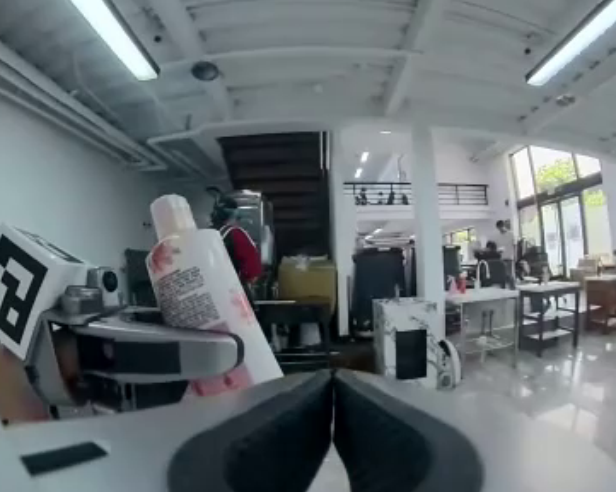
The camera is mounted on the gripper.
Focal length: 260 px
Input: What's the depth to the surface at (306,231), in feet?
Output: Approximately 13.8 ft
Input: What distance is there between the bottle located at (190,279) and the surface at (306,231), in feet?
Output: Approximately 13.2 ft
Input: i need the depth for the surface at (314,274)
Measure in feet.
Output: Approximately 8.2 ft
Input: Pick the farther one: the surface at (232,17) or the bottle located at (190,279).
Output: The surface at (232,17)
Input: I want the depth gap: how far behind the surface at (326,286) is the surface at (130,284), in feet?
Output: Approximately 1.5 ft
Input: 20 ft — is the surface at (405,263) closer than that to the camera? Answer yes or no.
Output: Yes
